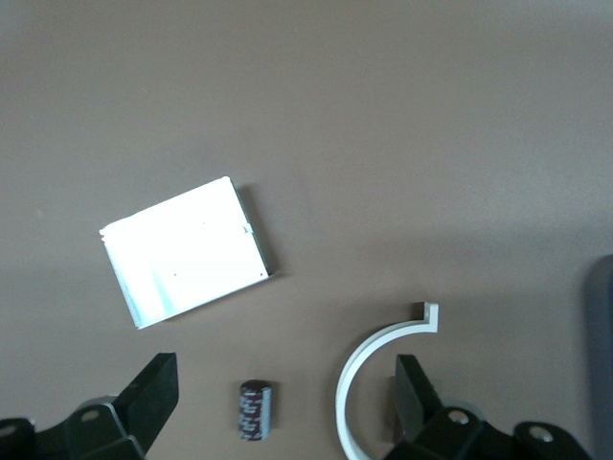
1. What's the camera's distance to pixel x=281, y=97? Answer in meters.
around 0.369 meters
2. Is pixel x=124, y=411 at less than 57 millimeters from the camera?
nope
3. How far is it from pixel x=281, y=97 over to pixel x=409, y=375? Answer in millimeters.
around 310 millimeters
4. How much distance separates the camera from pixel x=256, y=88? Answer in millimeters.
around 370 millimeters
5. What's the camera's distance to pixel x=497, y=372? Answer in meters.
around 0.357 meters
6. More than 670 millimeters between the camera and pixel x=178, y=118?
nope
